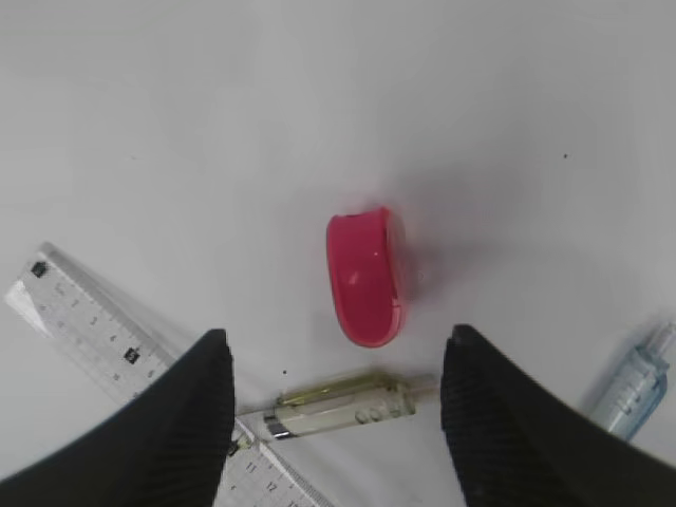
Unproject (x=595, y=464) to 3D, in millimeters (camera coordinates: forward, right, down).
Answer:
(67, 33, 30)

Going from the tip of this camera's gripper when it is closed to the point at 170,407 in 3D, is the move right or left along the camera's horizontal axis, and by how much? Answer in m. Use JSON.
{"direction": "left", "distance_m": 0.026}

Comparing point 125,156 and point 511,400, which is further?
point 125,156

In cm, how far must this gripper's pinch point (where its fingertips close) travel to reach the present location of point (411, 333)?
6.8

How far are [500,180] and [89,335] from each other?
163 millimetres

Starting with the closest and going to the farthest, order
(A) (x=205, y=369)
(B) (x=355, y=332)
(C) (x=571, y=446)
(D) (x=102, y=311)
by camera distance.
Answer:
1. (C) (x=571, y=446)
2. (A) (x=205, y=369)
3. (B) (x=355, y=332)
4. (D) (x=102, y=311)

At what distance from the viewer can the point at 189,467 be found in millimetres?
86

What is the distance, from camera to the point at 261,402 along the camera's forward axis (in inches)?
7.78

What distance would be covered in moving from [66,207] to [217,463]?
135mm

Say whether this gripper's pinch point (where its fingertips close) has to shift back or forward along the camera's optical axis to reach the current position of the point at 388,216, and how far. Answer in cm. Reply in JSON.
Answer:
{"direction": "forward", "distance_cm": 3.8}

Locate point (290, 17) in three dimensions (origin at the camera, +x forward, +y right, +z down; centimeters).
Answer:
(17.1, -1.6, -7.1)

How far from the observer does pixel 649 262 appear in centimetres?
16.5

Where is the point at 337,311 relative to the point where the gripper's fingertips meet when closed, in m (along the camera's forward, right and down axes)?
(0.028, 0.000, -0.003)

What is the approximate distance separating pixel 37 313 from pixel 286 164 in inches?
4.67

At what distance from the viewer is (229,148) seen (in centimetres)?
18.2

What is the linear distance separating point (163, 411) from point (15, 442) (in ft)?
0.624

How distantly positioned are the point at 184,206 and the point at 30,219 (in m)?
0.064

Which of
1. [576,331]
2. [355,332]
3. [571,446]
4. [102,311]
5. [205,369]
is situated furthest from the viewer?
[102,311]

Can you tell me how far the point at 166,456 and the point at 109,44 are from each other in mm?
157

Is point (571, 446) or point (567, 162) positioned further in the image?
point (567, 162)

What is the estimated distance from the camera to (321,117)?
174mm

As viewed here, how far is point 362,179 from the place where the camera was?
17.6 cm

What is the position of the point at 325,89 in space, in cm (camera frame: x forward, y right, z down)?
(17.3, -0.5, -4.8)

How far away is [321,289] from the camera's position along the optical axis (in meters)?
0.186

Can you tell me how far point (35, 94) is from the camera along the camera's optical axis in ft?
0.626

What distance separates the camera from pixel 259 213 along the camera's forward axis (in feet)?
0.605

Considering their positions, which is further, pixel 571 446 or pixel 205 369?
pixel 205 369
